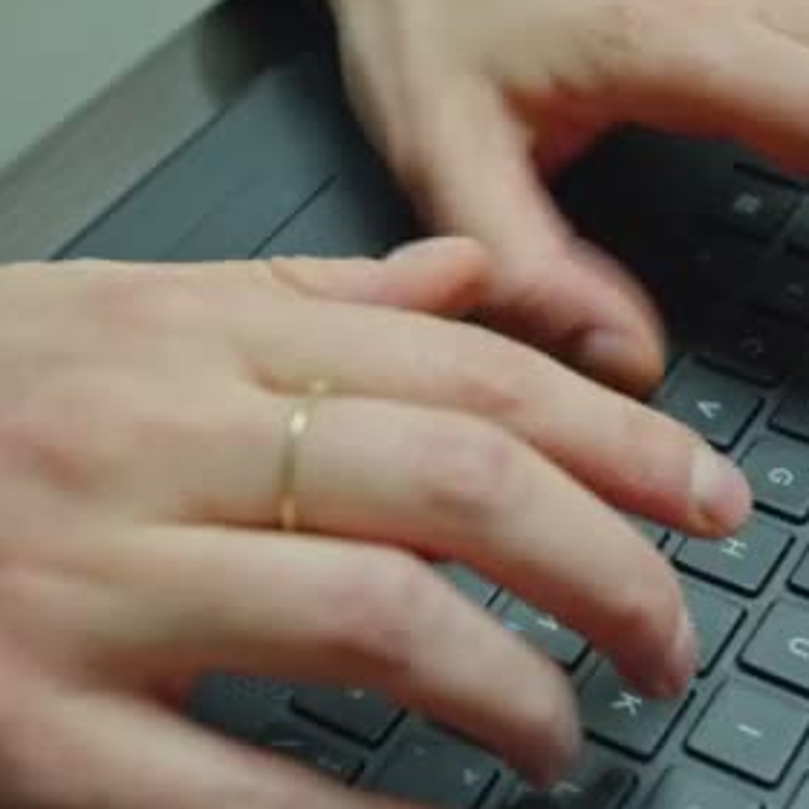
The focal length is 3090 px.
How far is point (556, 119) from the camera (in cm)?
48.3
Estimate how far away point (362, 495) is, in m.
0.392
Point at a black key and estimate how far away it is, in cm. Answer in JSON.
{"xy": [576, 801], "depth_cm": 39.8}
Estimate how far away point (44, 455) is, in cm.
39.6
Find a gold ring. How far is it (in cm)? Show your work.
Position in the image: (293, 452)
Opposite edges: (281, 527), (316, 379)
Span in pixels = sqrt((316 - 281)^2 + (527 - 379)^2) = 152 px
Real span ≈ 1.9 cm
Distance = focal length * real span / span in pixels = 3090 * 1.9 / 152 = 38.6 cm
